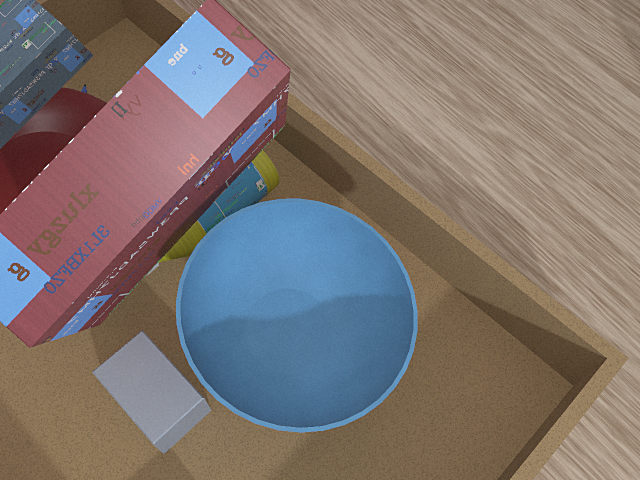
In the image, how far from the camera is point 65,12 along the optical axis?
26.27 inches

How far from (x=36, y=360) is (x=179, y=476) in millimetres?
155

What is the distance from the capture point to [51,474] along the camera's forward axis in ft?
1.682

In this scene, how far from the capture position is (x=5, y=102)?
0.534 m

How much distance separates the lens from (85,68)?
69.8 centimetres

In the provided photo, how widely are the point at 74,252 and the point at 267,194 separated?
0.850ft

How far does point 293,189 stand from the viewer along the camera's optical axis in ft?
2.069

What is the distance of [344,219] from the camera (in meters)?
0.512

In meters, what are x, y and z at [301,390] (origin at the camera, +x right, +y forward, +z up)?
(-0.014, 0.502, -0.112)

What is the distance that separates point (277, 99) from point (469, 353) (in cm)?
26.6

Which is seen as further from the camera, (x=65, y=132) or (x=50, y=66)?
(x=65, y=132)

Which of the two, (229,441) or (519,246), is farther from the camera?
(519,246)

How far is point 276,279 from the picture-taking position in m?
0.536

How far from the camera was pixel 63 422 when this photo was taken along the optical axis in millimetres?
531

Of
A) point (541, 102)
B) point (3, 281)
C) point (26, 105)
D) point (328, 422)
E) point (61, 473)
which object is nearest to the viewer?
point (3, 281)

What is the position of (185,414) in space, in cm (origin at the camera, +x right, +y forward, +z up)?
(-9.9, 49.5, -12.8)

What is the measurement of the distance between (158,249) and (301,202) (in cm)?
11.2
